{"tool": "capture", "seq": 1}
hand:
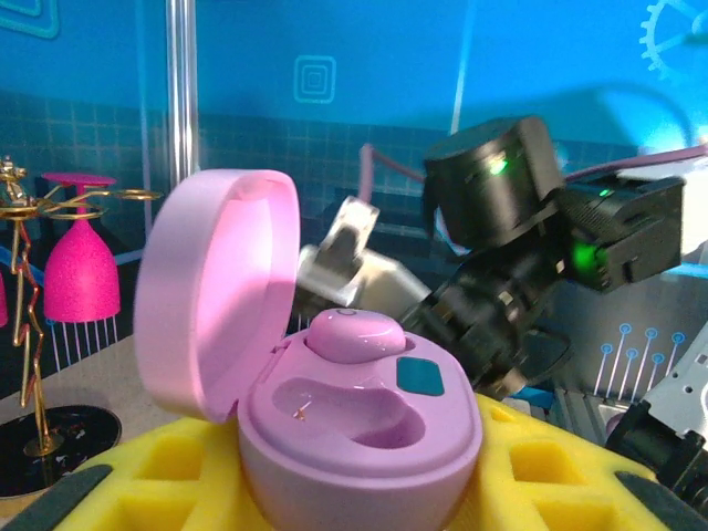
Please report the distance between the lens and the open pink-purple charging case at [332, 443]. 5.8 centimeters
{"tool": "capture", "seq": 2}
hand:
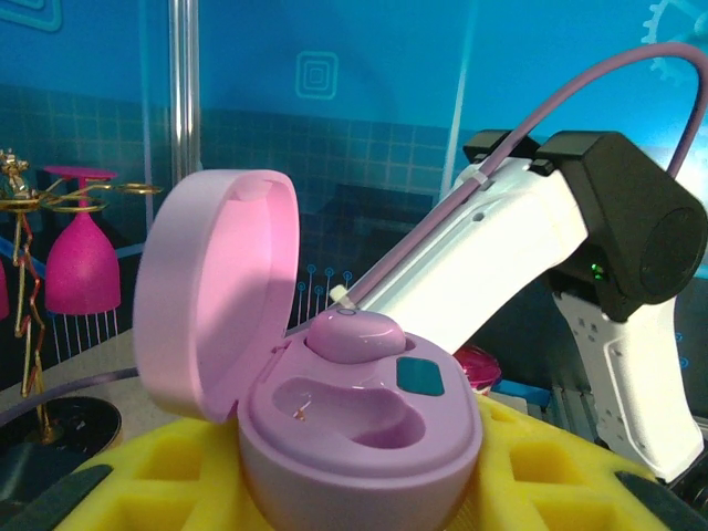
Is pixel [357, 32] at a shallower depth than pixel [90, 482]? no
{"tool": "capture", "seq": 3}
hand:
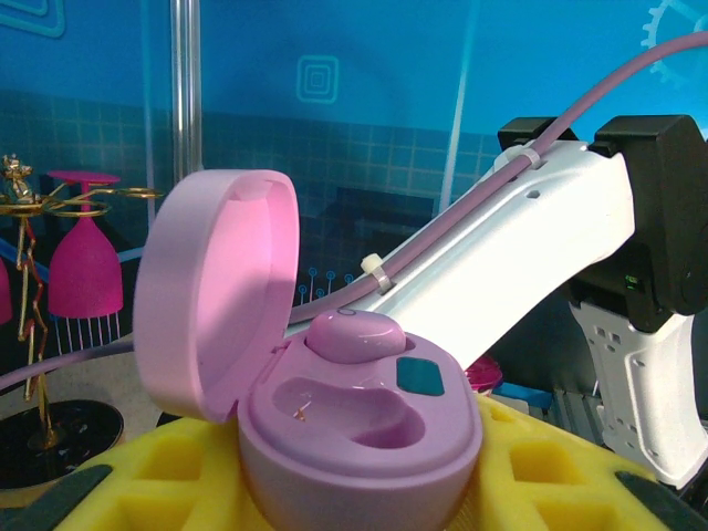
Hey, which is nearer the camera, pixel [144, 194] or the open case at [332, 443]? the open case at [332, 443]
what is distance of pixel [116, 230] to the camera 73.3 centimeters
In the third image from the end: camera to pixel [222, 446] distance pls 6.7 centimeters
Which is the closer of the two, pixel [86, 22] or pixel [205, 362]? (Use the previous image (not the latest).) pixel [205, 362]
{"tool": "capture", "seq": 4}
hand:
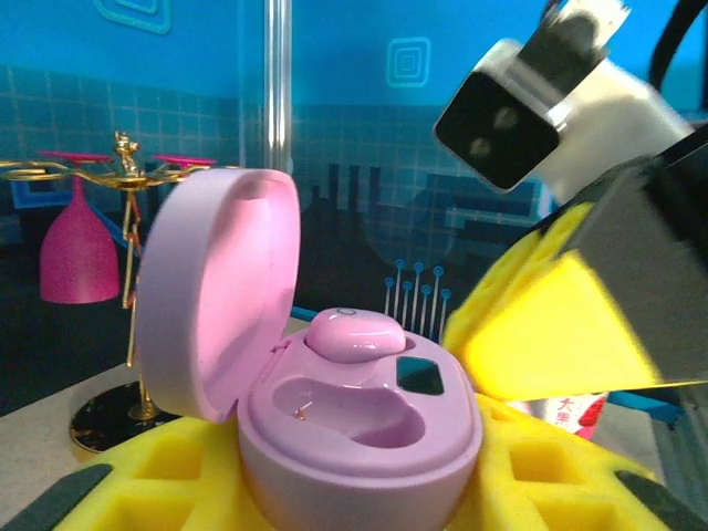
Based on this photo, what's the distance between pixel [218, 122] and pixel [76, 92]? 23.7 centimeters
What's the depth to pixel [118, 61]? 57.2 centimeters
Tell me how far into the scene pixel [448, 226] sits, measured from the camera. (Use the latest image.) 73.5 centimeters
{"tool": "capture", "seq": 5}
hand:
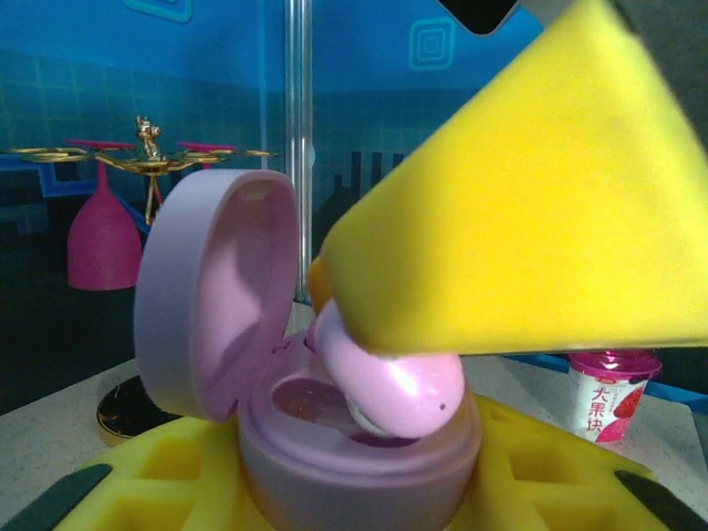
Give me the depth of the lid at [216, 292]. 7.4 centimeters
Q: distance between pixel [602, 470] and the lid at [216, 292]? 6.6 centimeters
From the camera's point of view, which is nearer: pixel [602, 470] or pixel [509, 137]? pixel [509, 137]
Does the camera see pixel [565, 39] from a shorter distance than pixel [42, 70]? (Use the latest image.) yes
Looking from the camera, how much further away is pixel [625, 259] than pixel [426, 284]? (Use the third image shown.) 5.4 centimeters
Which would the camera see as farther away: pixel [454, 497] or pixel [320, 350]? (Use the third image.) pixel [320, 350]
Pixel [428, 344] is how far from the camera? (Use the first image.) 9.4 centimeters
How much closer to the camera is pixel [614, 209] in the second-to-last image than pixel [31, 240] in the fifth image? 39.3 centimeters
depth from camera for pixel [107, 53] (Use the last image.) 54.1 centimeters
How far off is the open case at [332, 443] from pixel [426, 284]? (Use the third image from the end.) 12.2 centimeters
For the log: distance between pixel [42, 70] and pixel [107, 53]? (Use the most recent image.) 8.4 centimeters
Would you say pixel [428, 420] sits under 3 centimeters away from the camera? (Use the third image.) no
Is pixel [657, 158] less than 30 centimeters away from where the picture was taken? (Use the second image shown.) no
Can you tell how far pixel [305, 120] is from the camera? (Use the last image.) 83.0 centimeters
